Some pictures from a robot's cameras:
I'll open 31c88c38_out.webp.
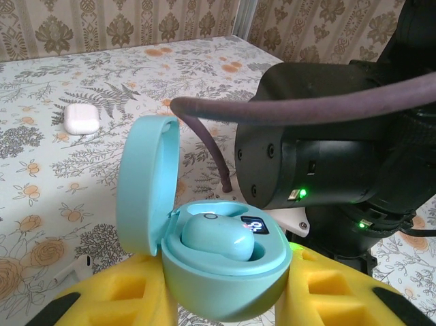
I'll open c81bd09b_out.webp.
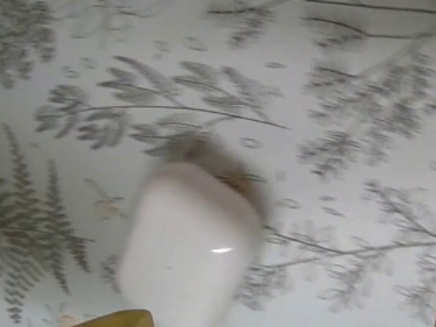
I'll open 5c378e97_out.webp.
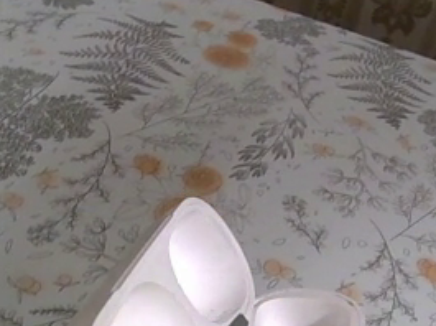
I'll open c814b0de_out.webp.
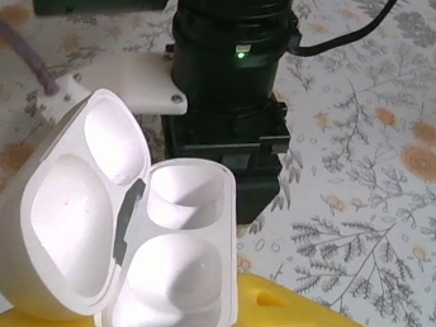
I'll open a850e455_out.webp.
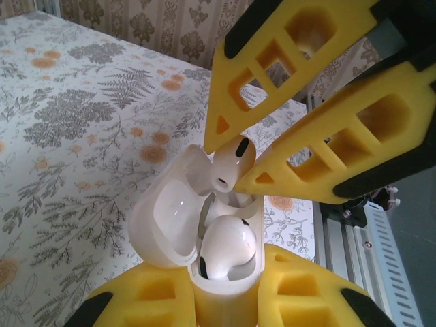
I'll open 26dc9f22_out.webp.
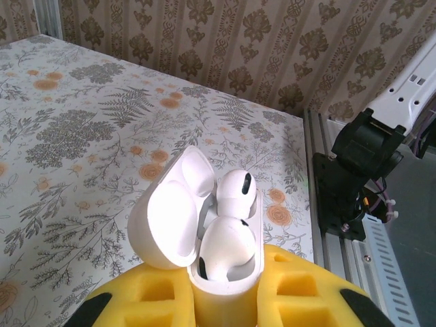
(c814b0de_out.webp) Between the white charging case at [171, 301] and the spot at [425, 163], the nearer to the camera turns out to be the white charging case at [171, 301].
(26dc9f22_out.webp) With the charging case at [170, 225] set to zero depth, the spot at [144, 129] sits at forty-one centimetres.
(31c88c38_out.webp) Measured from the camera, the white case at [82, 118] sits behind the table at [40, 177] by six centimetres.
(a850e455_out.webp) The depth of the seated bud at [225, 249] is seven centimetres.
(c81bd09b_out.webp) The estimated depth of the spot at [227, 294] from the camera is eighteen centimetres.
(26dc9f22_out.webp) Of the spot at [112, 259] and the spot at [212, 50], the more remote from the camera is the spot at [212, 50].
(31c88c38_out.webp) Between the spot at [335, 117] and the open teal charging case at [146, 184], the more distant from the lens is the spot at [335, 117].
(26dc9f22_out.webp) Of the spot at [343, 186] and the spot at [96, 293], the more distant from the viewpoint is the spot at [343, 186].
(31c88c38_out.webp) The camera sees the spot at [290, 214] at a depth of twenty-one centimetres.
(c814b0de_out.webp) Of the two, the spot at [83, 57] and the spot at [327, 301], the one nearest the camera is the spot at [327, 301].
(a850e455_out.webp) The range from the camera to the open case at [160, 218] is seven centimetres.
